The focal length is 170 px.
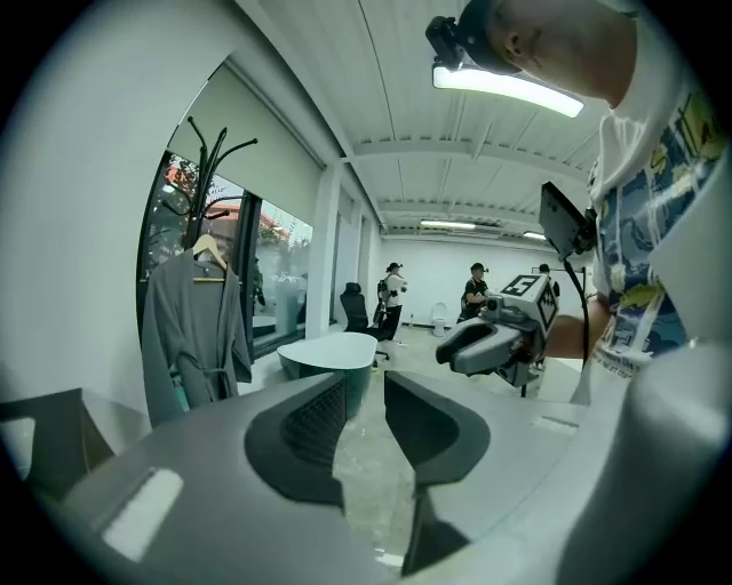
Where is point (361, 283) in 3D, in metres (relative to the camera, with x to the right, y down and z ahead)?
(-0.076, -0.124, 3.539)

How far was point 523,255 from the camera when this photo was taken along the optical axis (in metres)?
3.548

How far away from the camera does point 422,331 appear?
407.5 centimetres

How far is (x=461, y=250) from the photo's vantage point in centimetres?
401.9

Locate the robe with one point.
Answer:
(189, 331)

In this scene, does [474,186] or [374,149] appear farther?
[474,186]

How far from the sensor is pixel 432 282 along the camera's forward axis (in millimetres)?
4231

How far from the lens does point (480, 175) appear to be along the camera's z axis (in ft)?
6.481

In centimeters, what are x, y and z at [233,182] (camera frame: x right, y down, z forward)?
(-83.8, -68.8, 83.1)

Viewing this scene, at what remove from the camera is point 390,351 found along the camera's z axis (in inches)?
109.36

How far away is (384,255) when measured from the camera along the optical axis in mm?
4561

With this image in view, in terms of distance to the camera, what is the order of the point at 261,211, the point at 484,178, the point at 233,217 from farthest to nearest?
1. the point at 484,178
2. the point at 261,211
3. the point at 233,217

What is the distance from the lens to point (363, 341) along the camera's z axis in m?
1.885

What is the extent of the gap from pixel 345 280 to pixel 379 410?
77.45 inches

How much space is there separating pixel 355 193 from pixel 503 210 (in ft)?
9.668

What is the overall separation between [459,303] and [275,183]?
14.427ft

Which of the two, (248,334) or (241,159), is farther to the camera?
(248,334)

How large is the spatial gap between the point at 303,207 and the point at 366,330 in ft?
5.888
